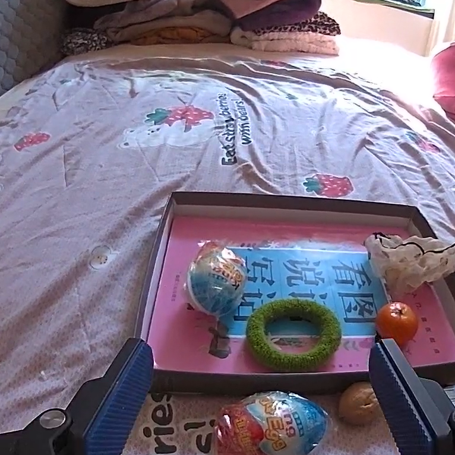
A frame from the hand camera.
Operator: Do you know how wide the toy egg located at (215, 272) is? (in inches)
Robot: Maybe 1.9 inches.
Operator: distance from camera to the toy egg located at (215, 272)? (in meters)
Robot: I'd say 0.289 meters.
